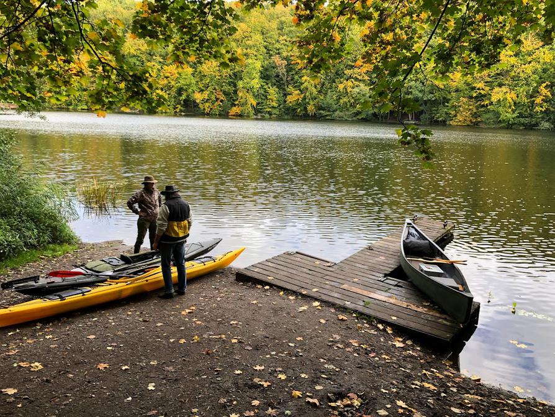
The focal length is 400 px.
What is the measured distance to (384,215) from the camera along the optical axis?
15.6 metres

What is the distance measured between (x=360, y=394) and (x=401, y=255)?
521 centimetres

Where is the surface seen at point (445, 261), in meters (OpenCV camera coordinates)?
(3.62, 1.14, 8.55)

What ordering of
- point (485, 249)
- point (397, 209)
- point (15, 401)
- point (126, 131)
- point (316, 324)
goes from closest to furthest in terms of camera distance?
point (15, 401) < point (316, 324) < point (485, 249) < point (397, 209) < point (126, 131)

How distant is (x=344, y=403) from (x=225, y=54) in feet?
15.5

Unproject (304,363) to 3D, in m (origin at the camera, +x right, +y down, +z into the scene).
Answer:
(0.36, 2.04, 5.25)

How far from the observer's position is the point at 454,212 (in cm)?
1633

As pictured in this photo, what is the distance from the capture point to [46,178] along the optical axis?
18469mm

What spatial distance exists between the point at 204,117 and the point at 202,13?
71.9m

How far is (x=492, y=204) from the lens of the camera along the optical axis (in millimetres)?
17609

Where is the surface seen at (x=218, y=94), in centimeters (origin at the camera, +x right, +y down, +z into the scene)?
(-1179, -2271, 7894)

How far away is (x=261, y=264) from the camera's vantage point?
9.15m

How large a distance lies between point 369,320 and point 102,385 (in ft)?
14.0

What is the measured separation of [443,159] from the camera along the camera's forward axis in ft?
97.1

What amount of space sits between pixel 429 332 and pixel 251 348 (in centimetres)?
298

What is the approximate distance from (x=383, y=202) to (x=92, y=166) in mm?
15788

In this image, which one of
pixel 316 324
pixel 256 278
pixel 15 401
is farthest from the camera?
pixel 256 278

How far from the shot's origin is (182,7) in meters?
5.23

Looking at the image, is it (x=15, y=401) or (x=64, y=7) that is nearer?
(x=15, y=401)

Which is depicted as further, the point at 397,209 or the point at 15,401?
the point at 397,209

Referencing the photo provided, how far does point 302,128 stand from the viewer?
54.0 meters

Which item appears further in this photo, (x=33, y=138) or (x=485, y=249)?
(x=33, y=138)

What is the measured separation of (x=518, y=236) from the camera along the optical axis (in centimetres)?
1341
